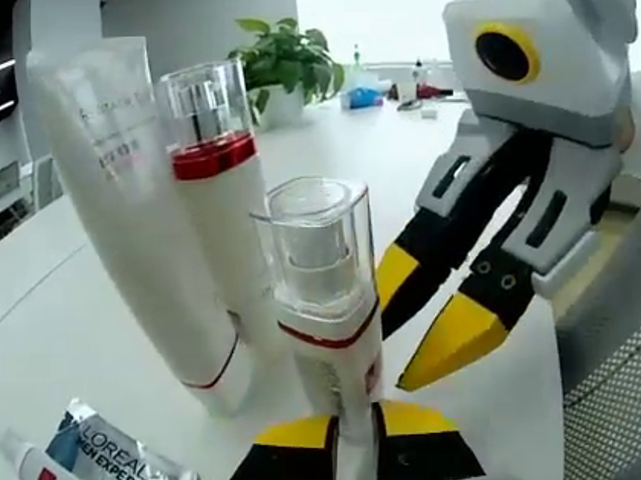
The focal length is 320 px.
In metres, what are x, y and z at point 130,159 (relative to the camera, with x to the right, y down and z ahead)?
(-0.068, -0.029, 0.099)

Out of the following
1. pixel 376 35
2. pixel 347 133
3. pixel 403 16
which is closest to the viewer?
pixel 347 133

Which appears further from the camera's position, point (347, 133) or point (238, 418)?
point (347, 133)

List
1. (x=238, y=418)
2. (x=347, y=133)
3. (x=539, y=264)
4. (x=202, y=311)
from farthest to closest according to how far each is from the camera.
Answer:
(x=347, y=133), (x=238, y=418), (x=202, y=311), (x=539, y=264)

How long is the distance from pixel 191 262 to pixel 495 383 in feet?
0.556

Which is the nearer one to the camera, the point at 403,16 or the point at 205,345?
the point at 205,345

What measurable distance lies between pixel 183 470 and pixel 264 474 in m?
0.106

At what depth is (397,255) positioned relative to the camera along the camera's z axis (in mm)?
142

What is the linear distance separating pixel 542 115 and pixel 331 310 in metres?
0.114

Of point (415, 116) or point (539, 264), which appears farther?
point (415, 116)

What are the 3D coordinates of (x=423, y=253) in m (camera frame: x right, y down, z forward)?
(0.044, 0.006, 0.135)

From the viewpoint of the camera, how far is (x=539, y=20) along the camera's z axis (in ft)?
0.227

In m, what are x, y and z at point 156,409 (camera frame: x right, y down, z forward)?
(-0.106, 0.103, 0.164)

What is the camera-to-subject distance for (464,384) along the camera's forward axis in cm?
15.4

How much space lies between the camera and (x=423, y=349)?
11.5cm

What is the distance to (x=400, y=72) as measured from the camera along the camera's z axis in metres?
2.036

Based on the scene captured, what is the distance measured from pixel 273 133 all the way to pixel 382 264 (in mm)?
776

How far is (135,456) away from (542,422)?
0.737 ft

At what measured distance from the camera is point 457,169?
14.2 centimetres

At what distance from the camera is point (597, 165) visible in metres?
0.090

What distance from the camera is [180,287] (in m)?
0.123

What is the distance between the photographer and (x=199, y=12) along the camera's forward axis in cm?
224.5

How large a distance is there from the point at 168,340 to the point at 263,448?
0.068 meters
